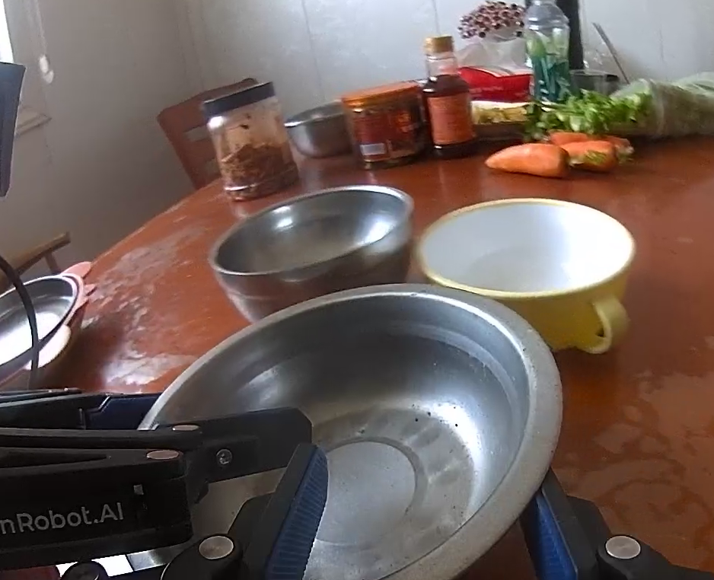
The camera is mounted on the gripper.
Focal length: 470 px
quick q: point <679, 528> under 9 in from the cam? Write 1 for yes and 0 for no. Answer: 1
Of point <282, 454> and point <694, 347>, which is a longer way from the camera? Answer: point <694, 347>
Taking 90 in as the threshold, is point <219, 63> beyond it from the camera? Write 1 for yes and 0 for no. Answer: 0
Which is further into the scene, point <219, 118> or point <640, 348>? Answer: point <219, 118>
